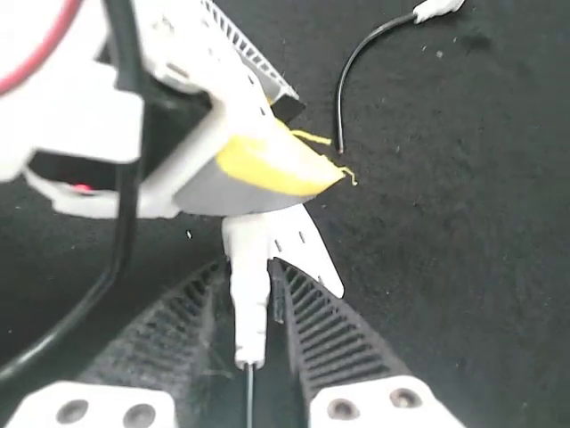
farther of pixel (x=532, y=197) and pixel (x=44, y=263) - Pixel (x=532, y=197)
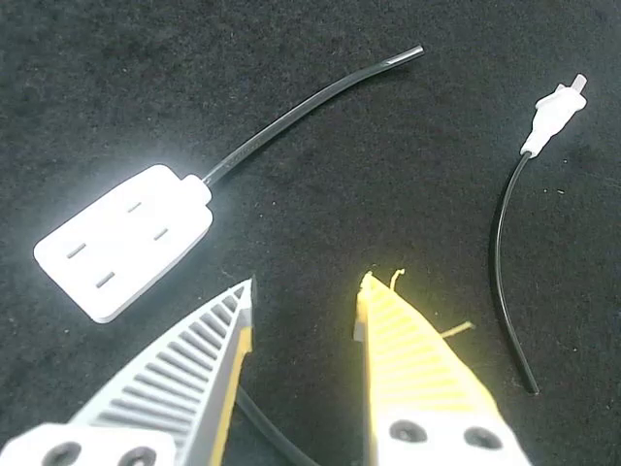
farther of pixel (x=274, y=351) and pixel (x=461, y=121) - Pixel (x=461, y=121)
